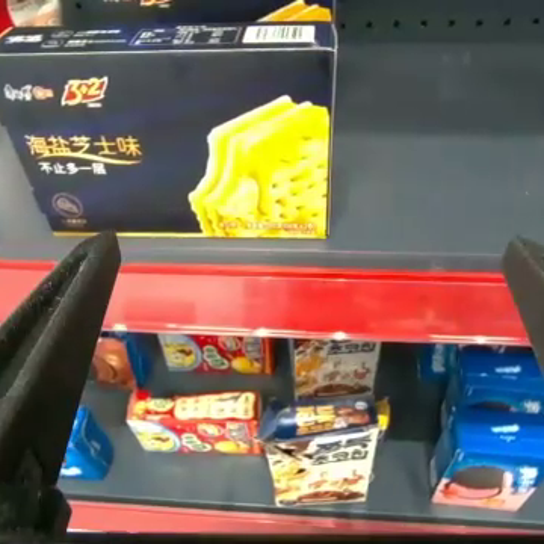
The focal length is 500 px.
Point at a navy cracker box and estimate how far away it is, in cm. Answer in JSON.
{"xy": [166, 120], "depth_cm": 22.4}
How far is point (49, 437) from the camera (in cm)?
8.8
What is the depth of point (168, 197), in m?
0.254
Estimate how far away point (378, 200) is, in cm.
27.3
